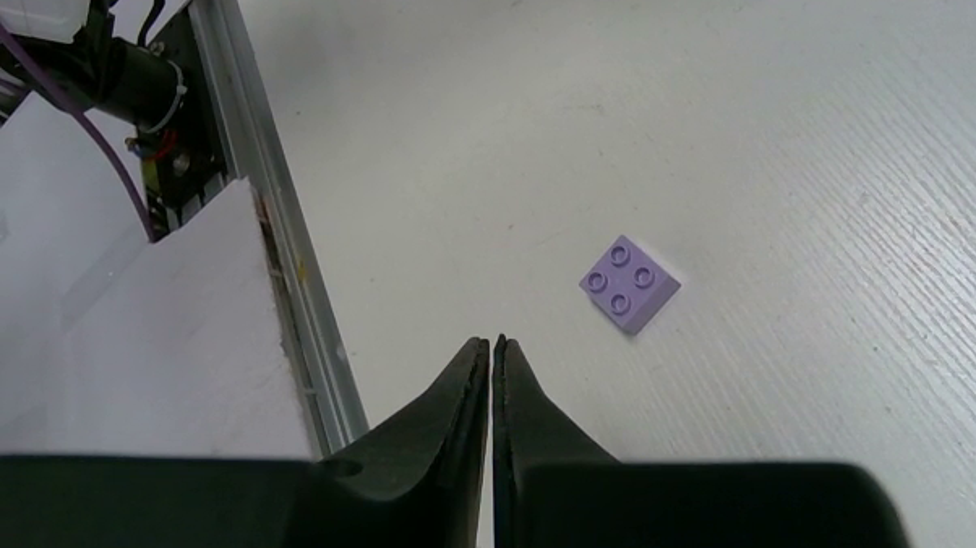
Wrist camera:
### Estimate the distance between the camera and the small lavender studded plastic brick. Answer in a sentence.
The picture puts the small lavender studded plastic brick at a depth of 28.7 centimetres.

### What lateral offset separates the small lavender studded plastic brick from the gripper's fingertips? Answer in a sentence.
The lateral offset of the small lavender studded plastic brick from the gripper fingertips is 5.5 centimetres right.

